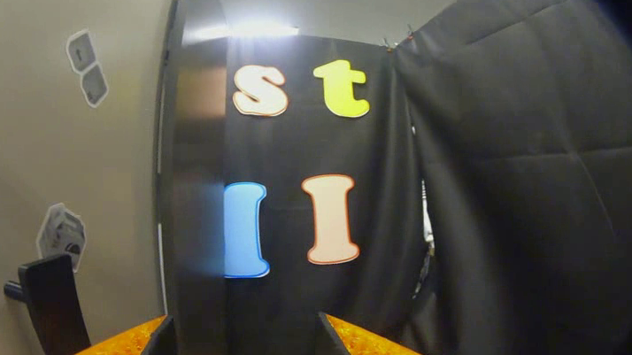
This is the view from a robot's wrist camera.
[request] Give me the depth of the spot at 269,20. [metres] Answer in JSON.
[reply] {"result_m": 0.998}
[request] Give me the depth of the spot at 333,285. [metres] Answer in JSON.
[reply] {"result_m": 0.849}
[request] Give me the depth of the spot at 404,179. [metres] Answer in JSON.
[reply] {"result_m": 0.952}
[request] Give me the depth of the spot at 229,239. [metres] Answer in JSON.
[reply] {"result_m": 0.707}
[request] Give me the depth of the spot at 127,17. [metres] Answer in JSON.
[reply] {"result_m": 0.182}
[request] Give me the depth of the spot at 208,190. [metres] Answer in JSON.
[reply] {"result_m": 0.435}
